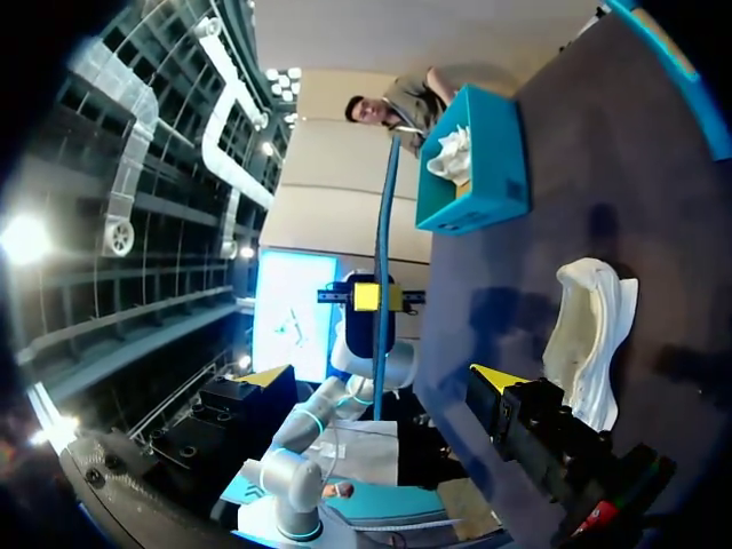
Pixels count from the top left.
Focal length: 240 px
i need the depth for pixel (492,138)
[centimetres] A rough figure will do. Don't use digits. thirty-nine centimetres
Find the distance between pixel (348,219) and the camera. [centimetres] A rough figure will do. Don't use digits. two hundred seven centimetres
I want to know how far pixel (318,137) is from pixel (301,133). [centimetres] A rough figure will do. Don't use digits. twenty centimetres
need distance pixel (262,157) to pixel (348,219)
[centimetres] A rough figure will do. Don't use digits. four hundred sixty-nine centimetres
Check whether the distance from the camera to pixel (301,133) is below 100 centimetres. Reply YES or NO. NO
